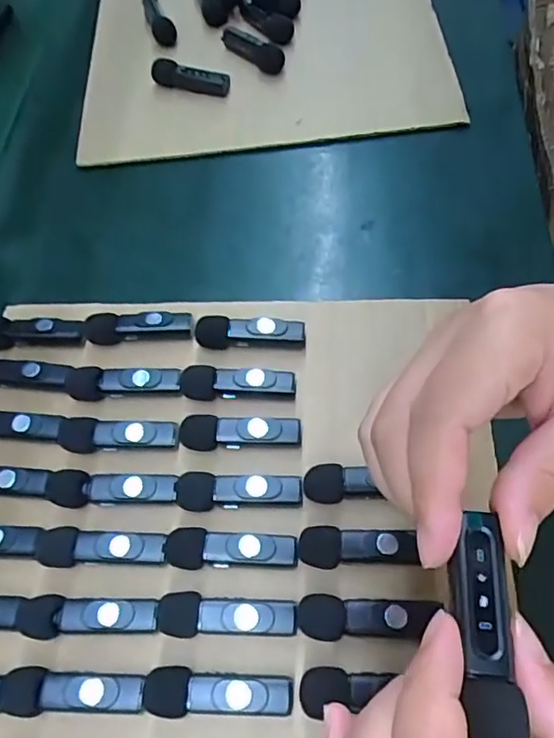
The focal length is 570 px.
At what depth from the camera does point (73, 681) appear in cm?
25.1

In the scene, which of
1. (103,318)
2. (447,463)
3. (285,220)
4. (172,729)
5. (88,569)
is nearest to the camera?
(447,463)

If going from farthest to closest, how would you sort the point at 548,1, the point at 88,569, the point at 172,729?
the point at 548,1 → the point at 88,569 → the point at 172,729

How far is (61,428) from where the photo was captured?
31.7 cm

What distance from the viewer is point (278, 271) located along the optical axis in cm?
37.9

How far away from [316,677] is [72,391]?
199mm

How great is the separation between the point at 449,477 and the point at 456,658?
4.8 centimetres

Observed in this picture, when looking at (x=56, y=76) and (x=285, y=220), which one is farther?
(x=56, y=76)

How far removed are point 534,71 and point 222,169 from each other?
0.36 m

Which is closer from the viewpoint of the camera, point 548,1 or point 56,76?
point 56,76

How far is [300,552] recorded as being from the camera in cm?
27.4

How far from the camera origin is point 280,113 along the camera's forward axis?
0.47m

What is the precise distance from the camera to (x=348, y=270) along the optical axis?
372mm

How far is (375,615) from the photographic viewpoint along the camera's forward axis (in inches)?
10.12

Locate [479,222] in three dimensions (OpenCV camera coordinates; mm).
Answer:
(134, -97, 378)

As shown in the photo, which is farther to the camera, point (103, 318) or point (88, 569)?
point (103, 318)

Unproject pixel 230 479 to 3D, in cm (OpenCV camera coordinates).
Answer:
(-2.4, 5.7, 29.3)

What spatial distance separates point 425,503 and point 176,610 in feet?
0.50

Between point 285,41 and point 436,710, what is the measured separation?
19.89 inches

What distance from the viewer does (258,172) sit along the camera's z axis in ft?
1.35

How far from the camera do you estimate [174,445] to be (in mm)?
310

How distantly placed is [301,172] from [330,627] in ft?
0.99

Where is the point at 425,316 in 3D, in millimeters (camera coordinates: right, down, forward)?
(90, -31, 342)
